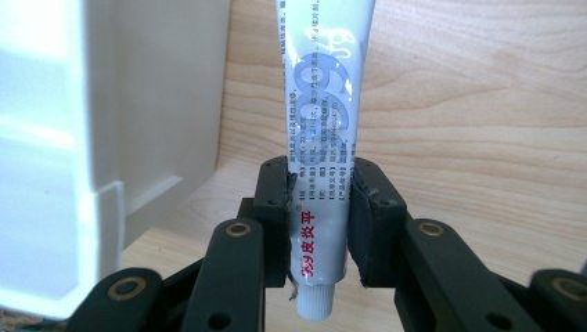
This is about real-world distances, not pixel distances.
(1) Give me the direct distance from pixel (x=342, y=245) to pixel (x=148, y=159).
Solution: about 8.4 centimeters
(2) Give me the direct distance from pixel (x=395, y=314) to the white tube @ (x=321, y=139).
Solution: about 20.2 centimeters
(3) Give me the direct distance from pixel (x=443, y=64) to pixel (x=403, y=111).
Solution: about 3.5 centimeters
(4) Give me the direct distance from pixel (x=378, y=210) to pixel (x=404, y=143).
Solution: about 13.3 centimeters
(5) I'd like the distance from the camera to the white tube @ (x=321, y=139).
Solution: about 8.6 centimeters
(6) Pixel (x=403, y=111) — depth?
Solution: about 19.0 centimeters
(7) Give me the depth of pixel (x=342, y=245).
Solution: about 9.6 centimeters
